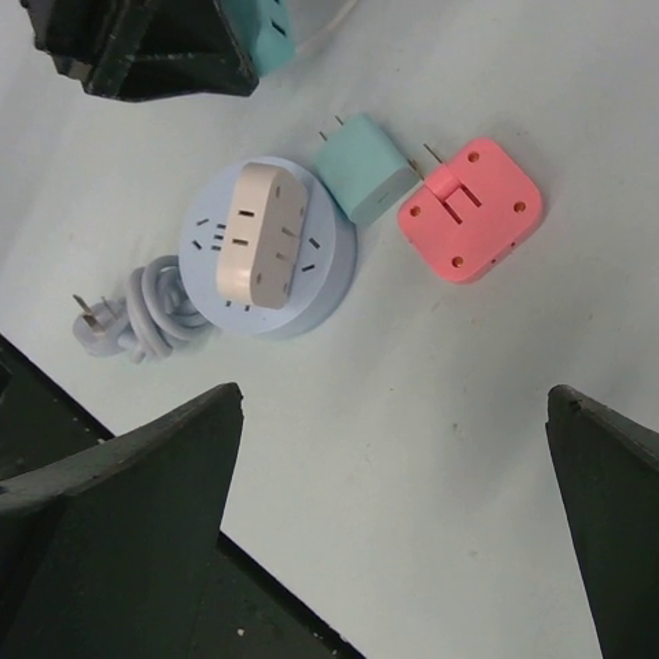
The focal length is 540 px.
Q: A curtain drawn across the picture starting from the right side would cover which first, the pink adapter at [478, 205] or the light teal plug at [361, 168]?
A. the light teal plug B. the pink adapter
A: B
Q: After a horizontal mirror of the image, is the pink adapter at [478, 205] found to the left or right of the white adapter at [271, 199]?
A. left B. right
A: A
